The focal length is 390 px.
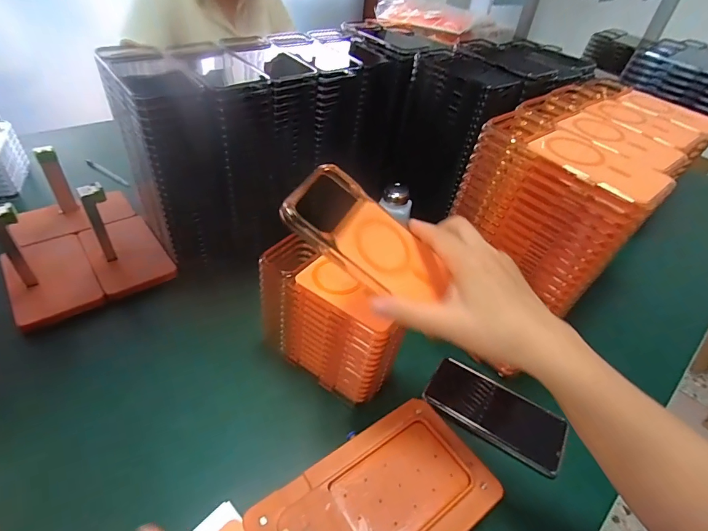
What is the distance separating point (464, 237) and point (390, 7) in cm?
126.8

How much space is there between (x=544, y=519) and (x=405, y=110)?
1.921 ft

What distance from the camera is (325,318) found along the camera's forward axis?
1.310ft

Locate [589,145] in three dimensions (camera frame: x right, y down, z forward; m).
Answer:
(0.228, -0.115, 0.377)

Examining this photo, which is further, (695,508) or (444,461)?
(444,461)

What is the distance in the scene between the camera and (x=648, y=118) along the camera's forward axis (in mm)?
458

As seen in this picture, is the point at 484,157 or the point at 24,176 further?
the point at 24,176

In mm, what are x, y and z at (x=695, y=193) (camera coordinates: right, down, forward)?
(782, -164, 894)

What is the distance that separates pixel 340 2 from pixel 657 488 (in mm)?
2348

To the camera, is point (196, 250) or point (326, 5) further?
point (326, 5)

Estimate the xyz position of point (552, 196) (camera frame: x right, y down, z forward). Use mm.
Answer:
(183, -63, 361)

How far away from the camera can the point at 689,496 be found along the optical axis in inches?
10.31

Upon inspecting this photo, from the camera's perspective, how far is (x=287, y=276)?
1.349 feet

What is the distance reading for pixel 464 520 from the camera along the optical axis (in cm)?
32.6

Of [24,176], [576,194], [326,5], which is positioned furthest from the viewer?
[326,5]

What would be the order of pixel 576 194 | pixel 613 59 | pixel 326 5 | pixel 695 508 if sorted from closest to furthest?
1. pixel 695 508
2. pixel 576 194
3. pixel 613 59
4. pixel 326 5

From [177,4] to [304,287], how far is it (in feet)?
3.612

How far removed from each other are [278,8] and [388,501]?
1400 mm

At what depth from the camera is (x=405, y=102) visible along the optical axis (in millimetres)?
647

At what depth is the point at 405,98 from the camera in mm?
645

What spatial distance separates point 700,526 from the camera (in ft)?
0.852

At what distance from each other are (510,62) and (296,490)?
25.80 inches

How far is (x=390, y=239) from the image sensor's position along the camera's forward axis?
33.2cm
